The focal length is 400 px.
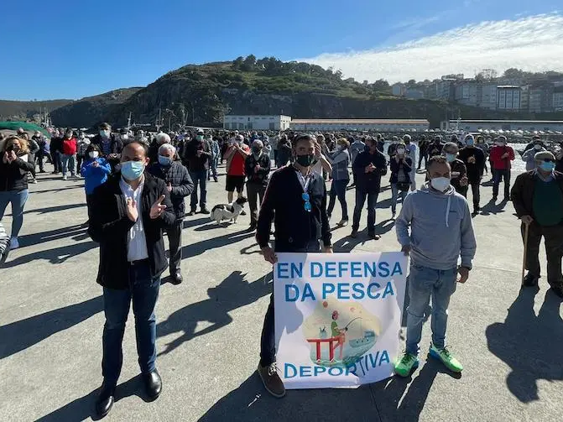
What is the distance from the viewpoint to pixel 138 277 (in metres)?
2.82

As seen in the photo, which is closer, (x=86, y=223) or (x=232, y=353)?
(x=232, y=353)

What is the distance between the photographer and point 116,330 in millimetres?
2836

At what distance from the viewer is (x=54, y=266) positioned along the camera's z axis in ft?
19.0

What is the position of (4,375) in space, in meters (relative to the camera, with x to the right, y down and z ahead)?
(-2.18, 1.30, 3.19)

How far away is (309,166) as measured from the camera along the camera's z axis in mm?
3103

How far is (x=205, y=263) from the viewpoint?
593 centimetres

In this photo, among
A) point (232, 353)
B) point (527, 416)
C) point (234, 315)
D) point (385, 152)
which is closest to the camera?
point (527, 416)

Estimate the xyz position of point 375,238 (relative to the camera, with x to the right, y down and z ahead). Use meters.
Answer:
(1.74, 0.51, 7.31)

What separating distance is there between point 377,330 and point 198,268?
3251 mm

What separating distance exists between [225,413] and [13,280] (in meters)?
4.01

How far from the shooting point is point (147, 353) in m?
2.98

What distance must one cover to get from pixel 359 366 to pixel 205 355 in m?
1.34

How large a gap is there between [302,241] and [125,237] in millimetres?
1288

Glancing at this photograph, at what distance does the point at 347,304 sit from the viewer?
10.0 ft

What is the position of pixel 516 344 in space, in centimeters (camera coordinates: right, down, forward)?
(217, 123, 362)

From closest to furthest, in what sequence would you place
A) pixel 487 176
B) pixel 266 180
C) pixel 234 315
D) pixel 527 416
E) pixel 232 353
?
pixel 527 416 < pixel 232 353 < pixel 234 315 < pixel 266 180 < pixel 487 176

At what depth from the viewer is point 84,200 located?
10867 mm

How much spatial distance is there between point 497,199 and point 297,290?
1032 cm

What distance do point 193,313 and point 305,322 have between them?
172 centimetres

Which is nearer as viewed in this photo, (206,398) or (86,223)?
(206,398)

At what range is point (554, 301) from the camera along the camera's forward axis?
15.0 feet

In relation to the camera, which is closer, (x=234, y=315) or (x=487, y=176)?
(x=234, y=315)
